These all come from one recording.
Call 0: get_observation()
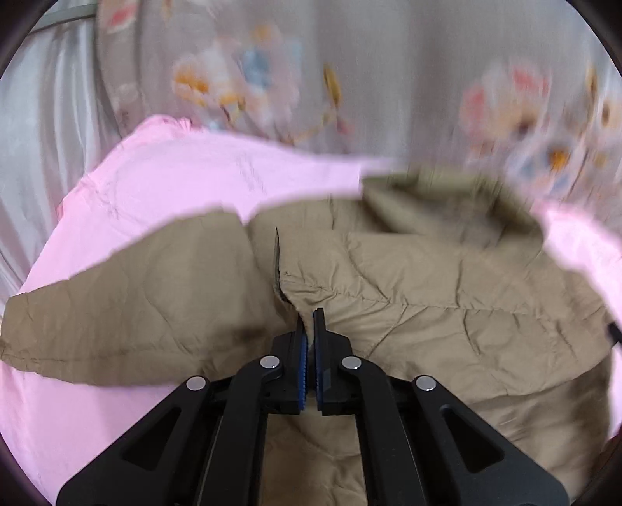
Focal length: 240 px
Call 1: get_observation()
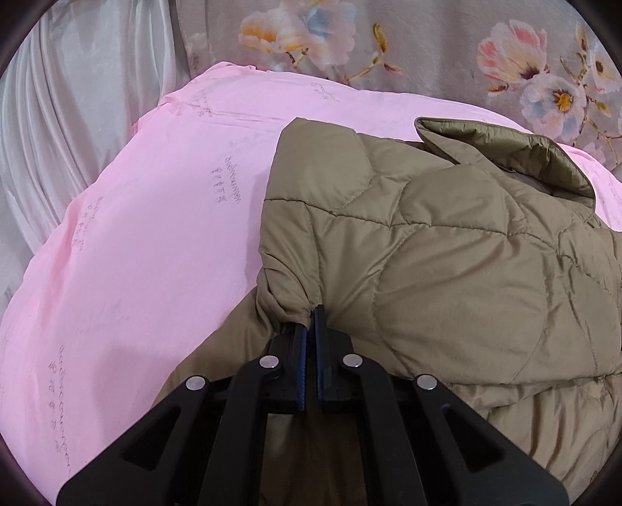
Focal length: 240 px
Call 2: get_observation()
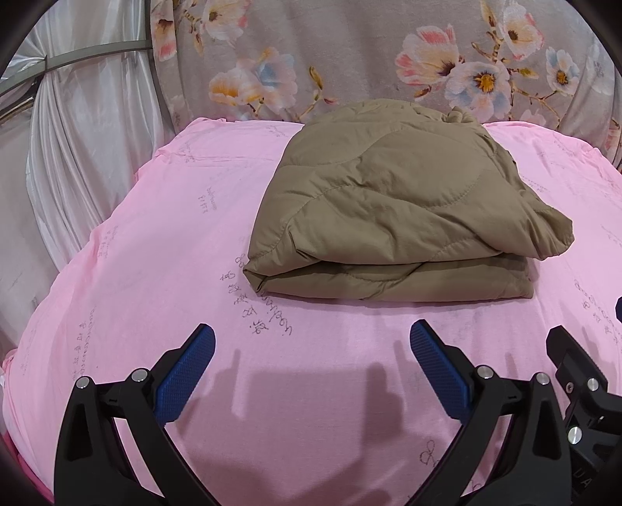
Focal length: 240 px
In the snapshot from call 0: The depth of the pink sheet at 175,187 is 26.6 centimetres.
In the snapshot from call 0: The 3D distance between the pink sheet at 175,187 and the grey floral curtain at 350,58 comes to 31.0 centimetres.
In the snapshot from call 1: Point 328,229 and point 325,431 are 10.6 centimetres apart.
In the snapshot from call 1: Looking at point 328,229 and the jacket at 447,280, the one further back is point 328,229.
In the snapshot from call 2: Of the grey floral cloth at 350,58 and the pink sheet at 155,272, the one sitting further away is the grey floral cloth.
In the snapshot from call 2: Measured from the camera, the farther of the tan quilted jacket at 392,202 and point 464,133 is point 464,133.
